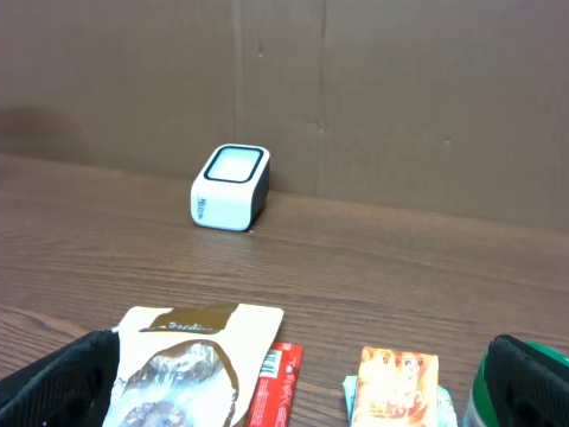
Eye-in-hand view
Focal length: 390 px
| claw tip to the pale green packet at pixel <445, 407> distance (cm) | 18.6 |
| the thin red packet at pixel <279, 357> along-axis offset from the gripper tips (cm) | 16.6 |
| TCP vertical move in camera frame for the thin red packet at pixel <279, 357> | down |
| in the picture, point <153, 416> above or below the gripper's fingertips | below |
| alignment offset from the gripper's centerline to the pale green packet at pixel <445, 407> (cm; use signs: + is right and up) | (8.7, -13.6) |
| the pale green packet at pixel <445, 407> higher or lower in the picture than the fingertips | lower |
